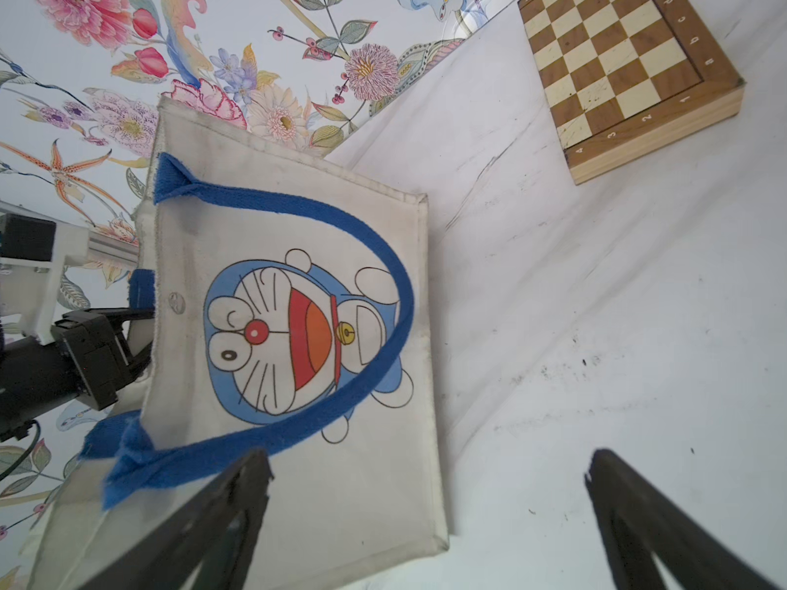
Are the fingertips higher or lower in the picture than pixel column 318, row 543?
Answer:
higher
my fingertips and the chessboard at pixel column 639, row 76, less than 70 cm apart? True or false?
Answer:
true
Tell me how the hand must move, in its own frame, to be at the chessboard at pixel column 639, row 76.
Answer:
17.7 cm to the right, 10.9 cm up, 26.0 cm forward
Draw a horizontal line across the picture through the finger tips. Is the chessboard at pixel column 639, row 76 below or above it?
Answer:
above
